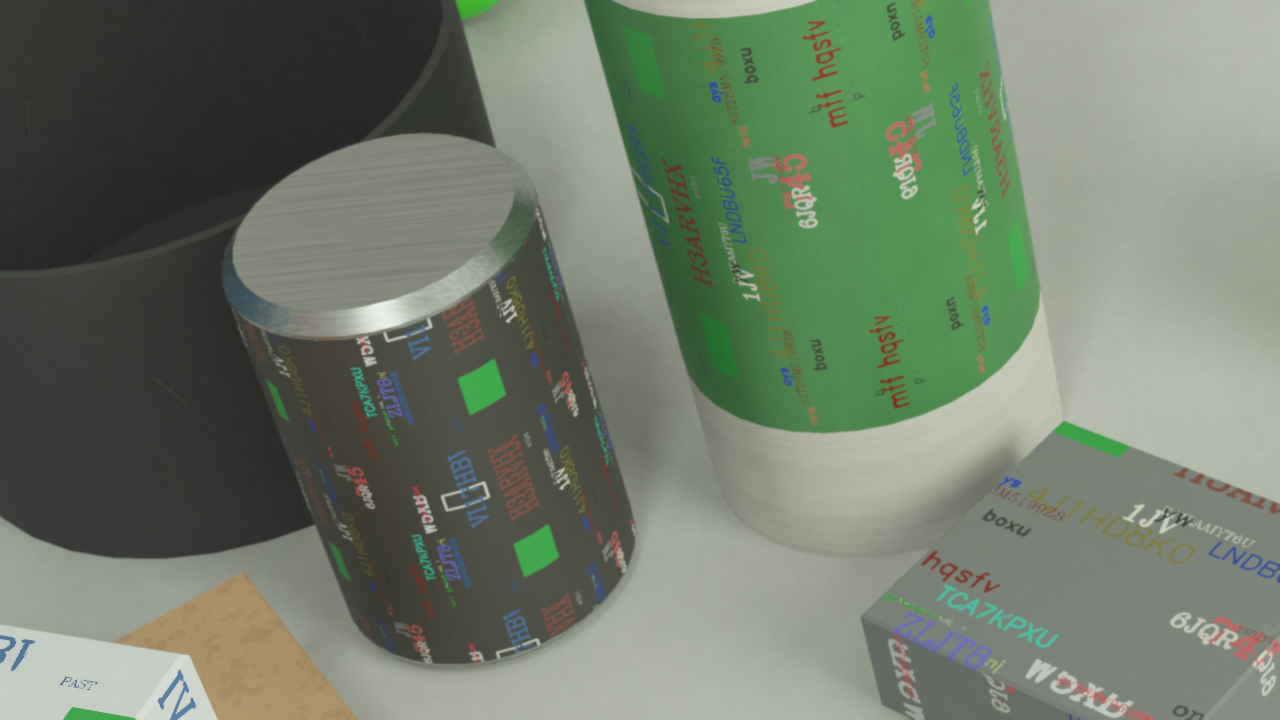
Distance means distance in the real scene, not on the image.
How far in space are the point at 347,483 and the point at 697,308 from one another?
9.0 centimetres

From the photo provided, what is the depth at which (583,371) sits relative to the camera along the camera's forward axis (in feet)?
2.288

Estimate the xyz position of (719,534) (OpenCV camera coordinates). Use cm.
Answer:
(2.0, 4.3, 73.3)

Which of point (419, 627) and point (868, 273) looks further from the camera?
point (419, 627)

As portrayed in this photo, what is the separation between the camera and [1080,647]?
2.080ft

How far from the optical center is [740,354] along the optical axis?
2.250 ft

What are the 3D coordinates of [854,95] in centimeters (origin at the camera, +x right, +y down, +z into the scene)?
(4.6, -5.6, 63.4)

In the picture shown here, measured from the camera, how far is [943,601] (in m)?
0.654

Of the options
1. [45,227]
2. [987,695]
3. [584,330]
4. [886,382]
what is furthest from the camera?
[45,227]

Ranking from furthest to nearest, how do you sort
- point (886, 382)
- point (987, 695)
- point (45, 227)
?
point (45, 227)
point (886, 382)
point (987, 695)

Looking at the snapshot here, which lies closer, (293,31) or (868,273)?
(868,273)

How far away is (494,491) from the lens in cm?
68.0

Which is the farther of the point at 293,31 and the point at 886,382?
the point at 293,31

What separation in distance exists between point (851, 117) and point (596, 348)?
182 mm

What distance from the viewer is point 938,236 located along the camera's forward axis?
66.4 cm

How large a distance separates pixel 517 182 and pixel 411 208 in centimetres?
2.5

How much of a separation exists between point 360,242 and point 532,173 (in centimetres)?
21.2

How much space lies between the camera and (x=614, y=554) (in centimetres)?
71.6

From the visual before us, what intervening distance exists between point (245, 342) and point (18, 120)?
209 mm

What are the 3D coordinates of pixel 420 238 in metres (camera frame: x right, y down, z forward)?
(-0.049, -0.027, 0.664)

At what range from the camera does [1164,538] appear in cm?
65.4

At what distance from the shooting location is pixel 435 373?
2.156ft

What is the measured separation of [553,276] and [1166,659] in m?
0.163
